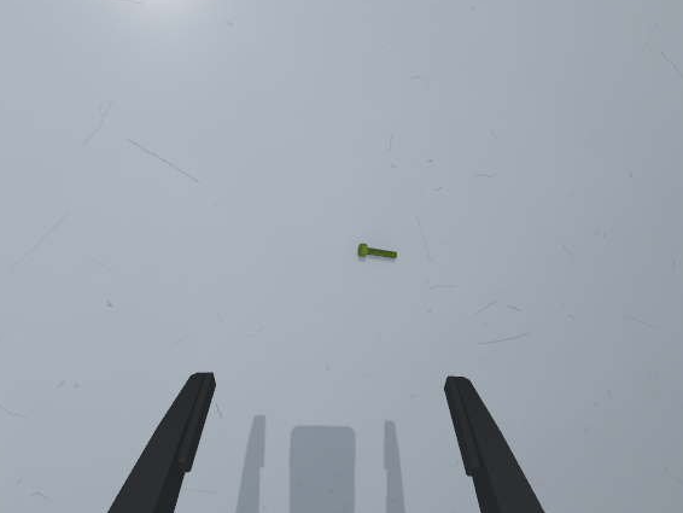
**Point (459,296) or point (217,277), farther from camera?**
point (459,296)

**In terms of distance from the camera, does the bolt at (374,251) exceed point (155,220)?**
yes

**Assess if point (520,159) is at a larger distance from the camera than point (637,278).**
no

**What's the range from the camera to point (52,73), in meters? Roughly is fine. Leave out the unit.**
0.17

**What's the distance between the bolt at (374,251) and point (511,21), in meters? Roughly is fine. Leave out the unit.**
0.15

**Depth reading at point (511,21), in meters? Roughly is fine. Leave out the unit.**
0.22

